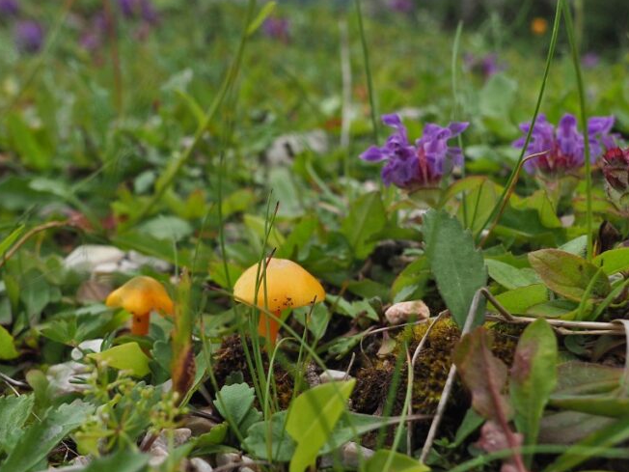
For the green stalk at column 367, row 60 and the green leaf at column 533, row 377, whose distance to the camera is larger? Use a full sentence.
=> Checking the green stalk at column 367, row 60 against the green leaf at column 533, row 377, the farther from the camera turns out to be the green stalk.
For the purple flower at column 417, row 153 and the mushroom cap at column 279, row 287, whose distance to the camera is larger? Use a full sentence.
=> Checking the purple flower at column 417, row 153 against the mushroom cap at column 279, row 287, the farther from the camera turns out to be the purple flower.
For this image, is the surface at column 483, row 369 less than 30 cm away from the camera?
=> Yes
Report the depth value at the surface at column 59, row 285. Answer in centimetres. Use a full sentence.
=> The surface at column 59, row 285 appears at a camera distance of 28.3 cm.
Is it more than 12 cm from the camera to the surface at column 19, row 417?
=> Yes
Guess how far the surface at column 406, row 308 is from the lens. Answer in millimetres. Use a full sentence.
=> The surface at column 406, row 308 is at a depth of 234 mm.
